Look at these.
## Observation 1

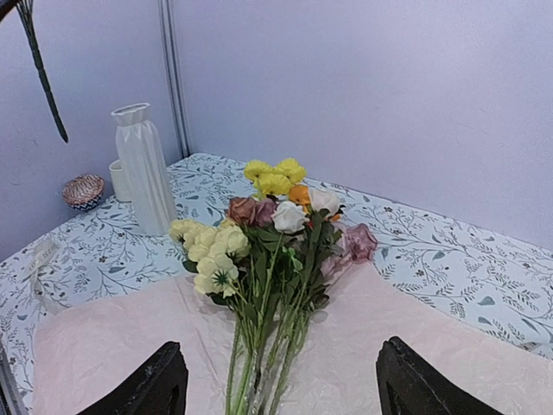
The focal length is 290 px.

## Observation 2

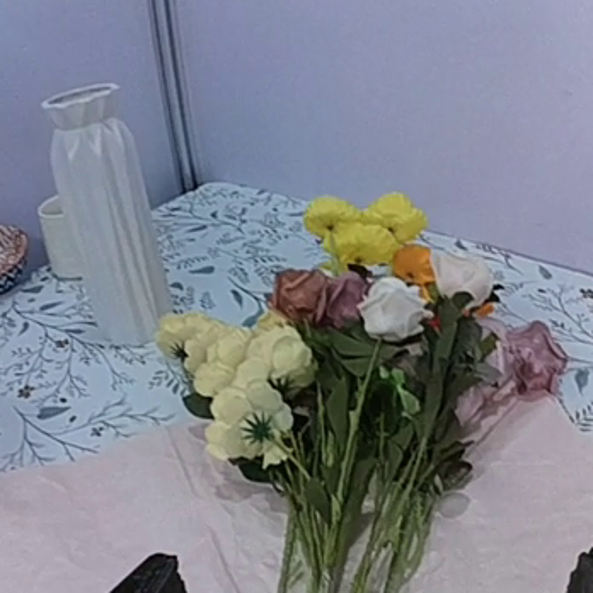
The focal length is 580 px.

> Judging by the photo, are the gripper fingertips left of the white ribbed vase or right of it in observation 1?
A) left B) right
B)
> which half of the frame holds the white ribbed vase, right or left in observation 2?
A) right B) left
B)
